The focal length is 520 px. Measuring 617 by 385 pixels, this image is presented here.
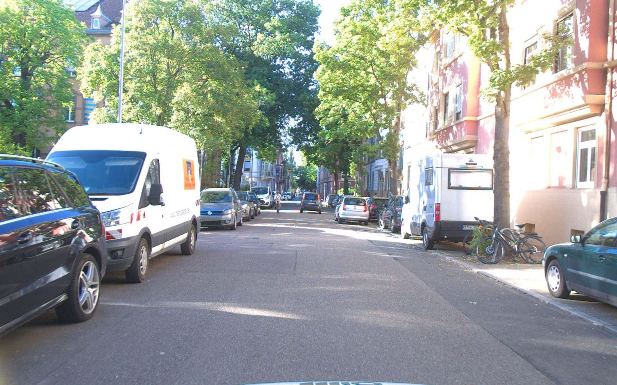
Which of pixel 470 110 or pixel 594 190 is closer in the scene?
pixel 594 190

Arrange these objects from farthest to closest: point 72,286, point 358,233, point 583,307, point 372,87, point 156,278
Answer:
point 372,87 > point 358,233 > point 156,278 > point 583,307 > point 72,286

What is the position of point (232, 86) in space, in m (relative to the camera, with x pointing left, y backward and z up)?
(3.92, -25.01, 4.73)

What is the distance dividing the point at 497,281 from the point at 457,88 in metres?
17.2

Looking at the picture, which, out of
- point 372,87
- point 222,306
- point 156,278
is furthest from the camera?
point 372,87

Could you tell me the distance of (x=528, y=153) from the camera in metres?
18.5

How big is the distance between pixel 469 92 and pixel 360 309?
62.5 feet

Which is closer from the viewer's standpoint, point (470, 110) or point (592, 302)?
point (592, 302)

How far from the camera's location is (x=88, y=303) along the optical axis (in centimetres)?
591

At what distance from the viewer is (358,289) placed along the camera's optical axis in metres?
8.30

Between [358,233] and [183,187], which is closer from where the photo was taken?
[183,187]

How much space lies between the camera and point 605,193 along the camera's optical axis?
1353cm

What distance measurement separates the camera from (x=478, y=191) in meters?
15.2

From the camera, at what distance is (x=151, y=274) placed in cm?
912

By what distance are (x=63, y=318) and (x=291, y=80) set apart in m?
50.5

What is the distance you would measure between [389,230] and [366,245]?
325 inches

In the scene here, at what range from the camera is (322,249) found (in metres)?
13.7

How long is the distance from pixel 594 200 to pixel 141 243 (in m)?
12.1

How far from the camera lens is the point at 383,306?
7.17 metres

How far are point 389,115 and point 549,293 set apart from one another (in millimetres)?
19050

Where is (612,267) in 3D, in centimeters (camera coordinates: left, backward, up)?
(-417, -723, -104)

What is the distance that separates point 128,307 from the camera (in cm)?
661

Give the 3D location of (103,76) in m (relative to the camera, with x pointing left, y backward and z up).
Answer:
(10.07, -24.93, 5.20)
